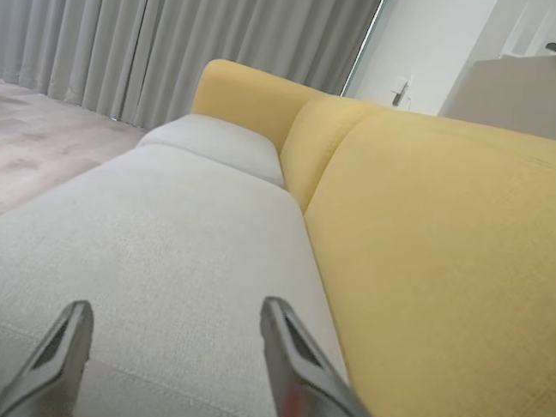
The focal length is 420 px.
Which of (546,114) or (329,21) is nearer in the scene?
(546,114)

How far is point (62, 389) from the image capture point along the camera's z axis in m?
0.07

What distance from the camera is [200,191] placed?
3.076 ft

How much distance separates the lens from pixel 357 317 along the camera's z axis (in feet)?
2.21

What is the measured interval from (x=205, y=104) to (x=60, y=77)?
4.918ft

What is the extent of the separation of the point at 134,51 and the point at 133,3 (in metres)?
0.31

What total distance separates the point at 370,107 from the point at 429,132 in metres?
0.66

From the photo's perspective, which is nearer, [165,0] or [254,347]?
[254,347]

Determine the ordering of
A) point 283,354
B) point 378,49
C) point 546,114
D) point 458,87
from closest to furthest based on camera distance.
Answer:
point 283,354, point 546,114, point 458,87, point 378,49

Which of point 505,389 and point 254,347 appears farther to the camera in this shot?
point 254,347

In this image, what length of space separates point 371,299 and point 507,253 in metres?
0.24

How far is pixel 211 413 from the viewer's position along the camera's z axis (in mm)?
386

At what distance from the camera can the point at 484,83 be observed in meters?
1.43

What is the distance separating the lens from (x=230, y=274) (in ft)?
1.98

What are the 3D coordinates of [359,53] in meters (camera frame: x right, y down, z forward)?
(0.536, -1.073, 3.405)

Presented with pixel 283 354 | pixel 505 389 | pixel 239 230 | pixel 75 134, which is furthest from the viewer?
pixel 75 134

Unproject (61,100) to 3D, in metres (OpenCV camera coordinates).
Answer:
(-1.730, -0.898, 3.289)

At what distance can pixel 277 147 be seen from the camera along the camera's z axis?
257.1cm

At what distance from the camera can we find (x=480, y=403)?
39.6 centimetres

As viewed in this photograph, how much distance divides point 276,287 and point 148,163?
551 millimetres

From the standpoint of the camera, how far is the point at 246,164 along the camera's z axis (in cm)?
154.6

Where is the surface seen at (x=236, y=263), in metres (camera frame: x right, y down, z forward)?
(-0.062, 0.084, 0.654)

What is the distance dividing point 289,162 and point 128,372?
1.67 metres
